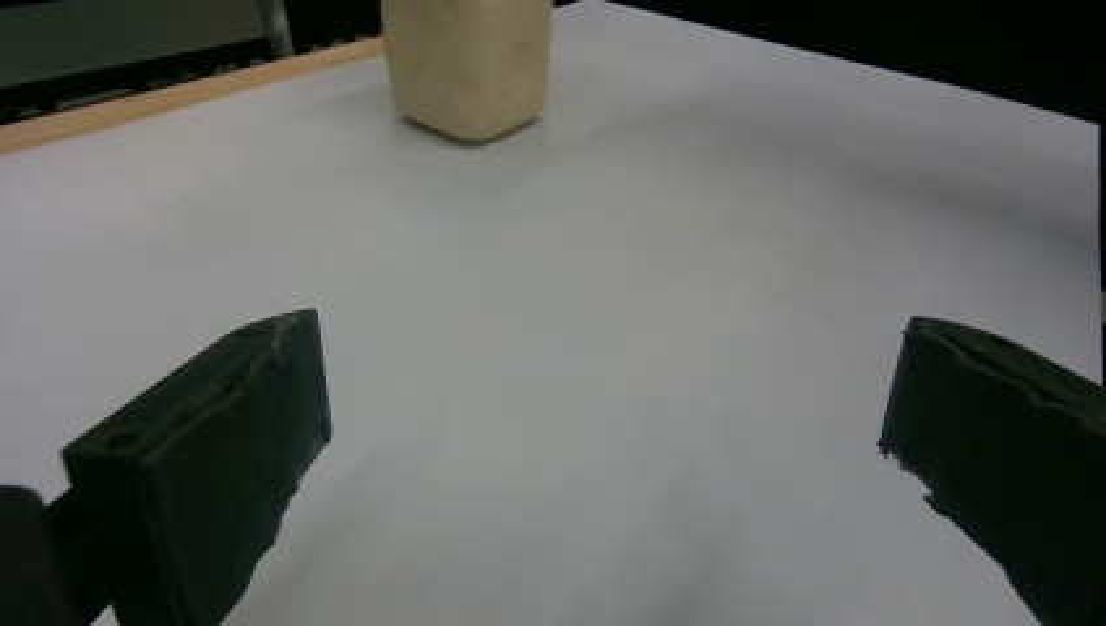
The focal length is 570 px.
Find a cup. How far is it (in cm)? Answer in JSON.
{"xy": [468, 63], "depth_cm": 31.5}
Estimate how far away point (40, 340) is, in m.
0.210
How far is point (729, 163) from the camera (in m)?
0.361
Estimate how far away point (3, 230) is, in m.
0.259
